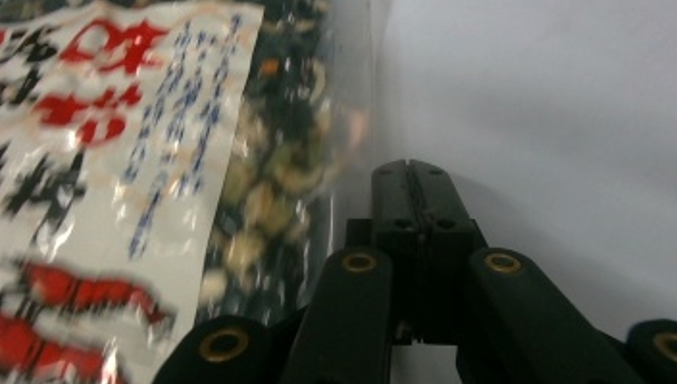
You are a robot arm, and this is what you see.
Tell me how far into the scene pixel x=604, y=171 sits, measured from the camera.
about 10.6 centimetres
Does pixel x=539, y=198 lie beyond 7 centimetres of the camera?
yes
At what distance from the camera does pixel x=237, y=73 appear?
about 11.0 centimetres
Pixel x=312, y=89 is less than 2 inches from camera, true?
no
